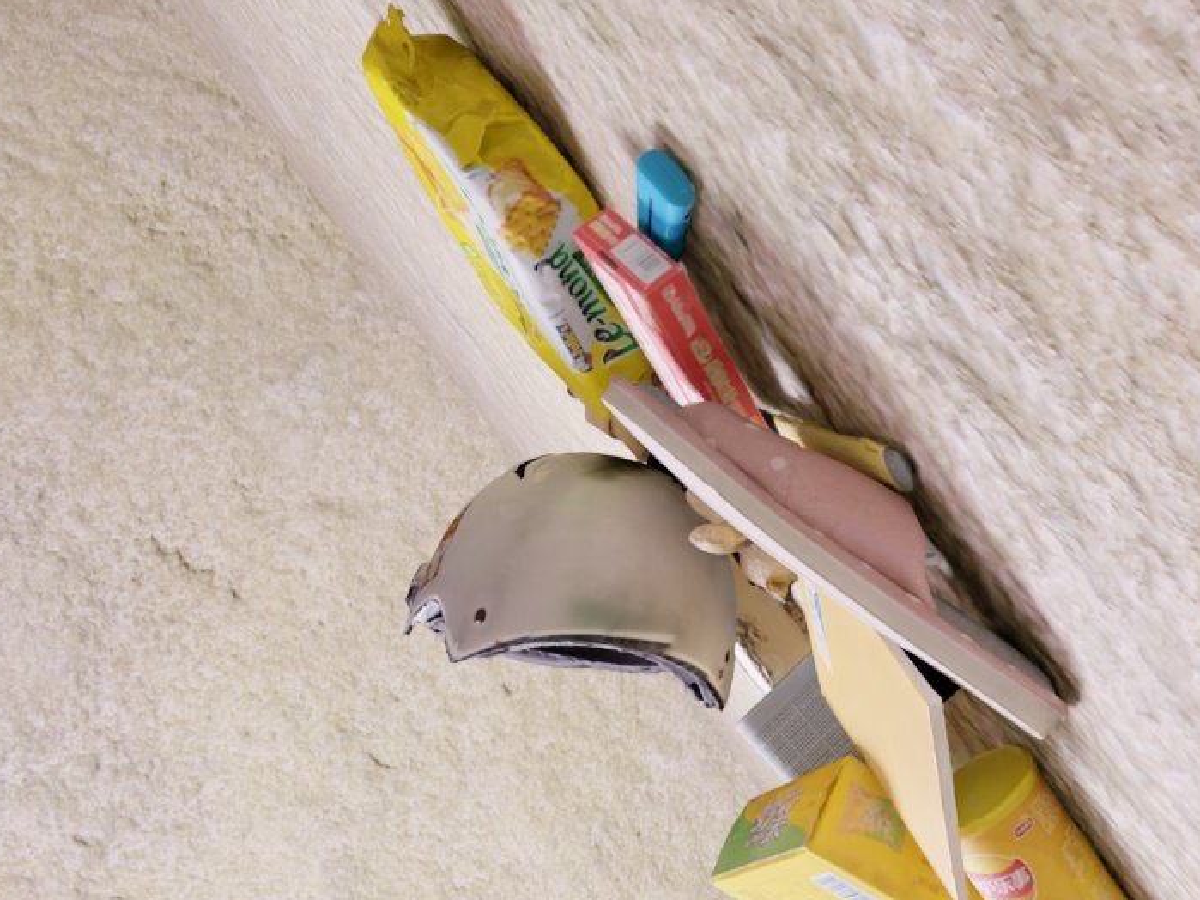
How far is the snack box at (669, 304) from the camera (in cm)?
82.5
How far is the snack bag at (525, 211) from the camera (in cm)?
94.9
